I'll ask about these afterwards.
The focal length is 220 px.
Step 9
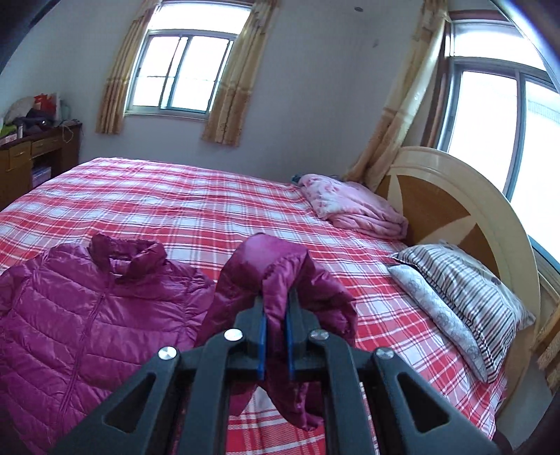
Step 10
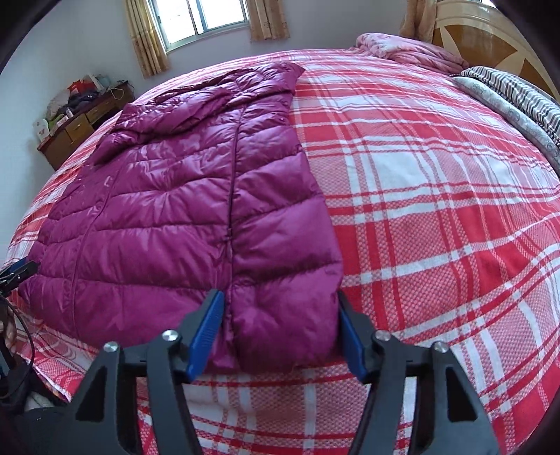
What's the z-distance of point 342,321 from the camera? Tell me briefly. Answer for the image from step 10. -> Close to 0.093 m.
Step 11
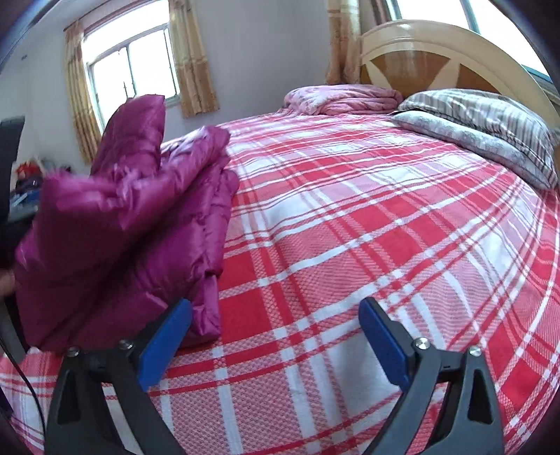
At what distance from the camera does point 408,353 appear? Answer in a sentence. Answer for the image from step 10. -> That's 0.064 m.
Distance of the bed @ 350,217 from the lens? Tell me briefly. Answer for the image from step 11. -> About 0.175 m from the camera.
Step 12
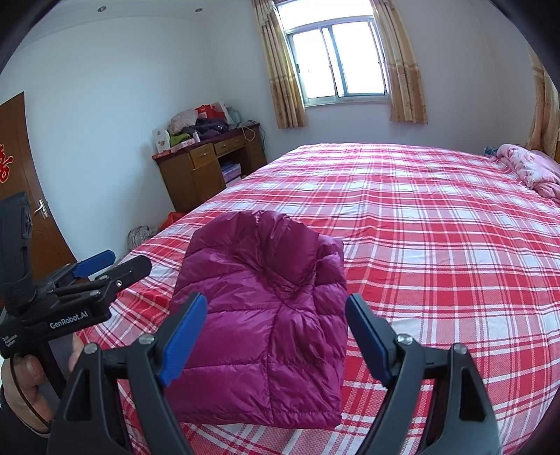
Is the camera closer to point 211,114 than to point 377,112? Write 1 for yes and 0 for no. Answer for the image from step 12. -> 0
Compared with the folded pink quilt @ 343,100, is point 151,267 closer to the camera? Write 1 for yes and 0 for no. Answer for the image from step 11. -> 1
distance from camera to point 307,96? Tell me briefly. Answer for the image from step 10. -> Close to 0.272 m.
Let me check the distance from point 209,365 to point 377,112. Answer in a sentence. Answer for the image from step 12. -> I'd say 1.958 m.
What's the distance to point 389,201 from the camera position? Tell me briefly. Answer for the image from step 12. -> 0.513 m from the camera.
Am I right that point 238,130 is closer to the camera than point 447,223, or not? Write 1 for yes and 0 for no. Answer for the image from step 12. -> 0
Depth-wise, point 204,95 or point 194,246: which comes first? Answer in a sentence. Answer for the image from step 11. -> Point 194,246 is closest.
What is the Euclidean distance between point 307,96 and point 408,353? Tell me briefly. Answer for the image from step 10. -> Roughly 0.335 m.
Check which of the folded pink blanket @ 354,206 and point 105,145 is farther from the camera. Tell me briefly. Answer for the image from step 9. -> Point 105,145.
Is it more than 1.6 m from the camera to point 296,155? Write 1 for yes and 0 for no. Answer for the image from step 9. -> 1
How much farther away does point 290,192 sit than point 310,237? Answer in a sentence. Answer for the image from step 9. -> My estimate is 0.466 m.
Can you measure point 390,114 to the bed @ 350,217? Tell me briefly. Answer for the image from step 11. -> Around 0.893 m, point to point.
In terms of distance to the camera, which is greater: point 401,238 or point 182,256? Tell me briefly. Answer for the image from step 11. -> Point 401,238, I'd say.
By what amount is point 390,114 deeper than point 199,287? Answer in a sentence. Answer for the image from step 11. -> The gap is 0.613 m.
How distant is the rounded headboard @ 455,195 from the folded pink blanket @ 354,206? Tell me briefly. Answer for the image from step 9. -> Estimated: 0.531 m.
